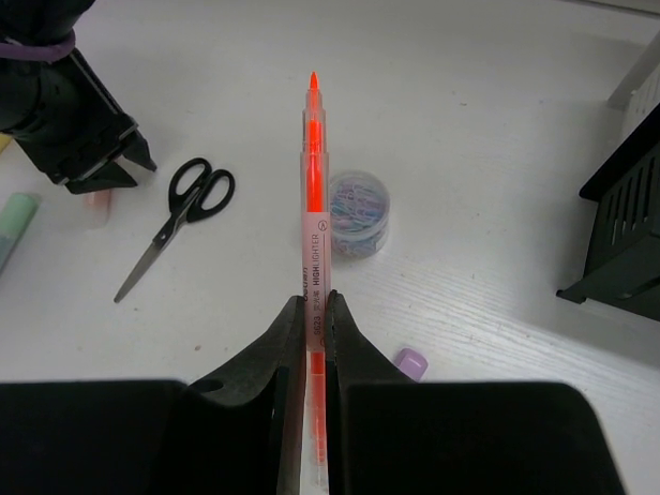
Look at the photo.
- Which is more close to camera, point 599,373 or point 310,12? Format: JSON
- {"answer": "point 599,373"}
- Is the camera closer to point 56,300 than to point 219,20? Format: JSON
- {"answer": true}
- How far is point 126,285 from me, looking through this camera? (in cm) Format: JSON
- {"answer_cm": 38.3}
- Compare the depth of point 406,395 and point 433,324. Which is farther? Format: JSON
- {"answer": "point 433,324"}
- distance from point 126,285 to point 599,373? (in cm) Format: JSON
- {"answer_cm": 40.2}
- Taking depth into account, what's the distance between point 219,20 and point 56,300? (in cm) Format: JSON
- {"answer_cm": 35.8}
